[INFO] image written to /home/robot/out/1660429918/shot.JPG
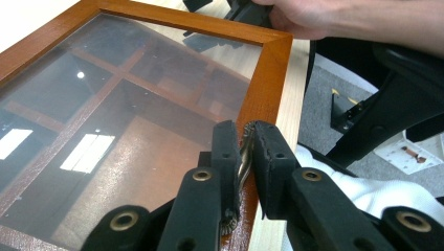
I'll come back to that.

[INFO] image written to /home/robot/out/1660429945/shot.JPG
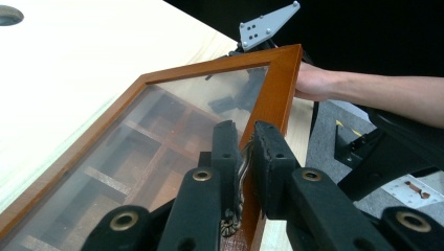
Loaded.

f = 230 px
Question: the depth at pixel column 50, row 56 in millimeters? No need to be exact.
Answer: 326

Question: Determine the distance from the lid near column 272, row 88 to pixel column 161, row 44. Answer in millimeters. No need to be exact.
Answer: 310

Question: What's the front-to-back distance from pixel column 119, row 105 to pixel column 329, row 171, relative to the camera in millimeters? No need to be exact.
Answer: 1096

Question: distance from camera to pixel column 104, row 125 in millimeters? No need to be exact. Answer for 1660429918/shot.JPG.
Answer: 157

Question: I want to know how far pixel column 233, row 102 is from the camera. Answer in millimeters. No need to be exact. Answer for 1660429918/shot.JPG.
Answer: 181

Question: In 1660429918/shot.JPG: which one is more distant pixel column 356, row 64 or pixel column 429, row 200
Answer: pixel column 356, row 64

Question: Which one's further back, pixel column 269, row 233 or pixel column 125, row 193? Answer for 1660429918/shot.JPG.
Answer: pixel column 269, row 233

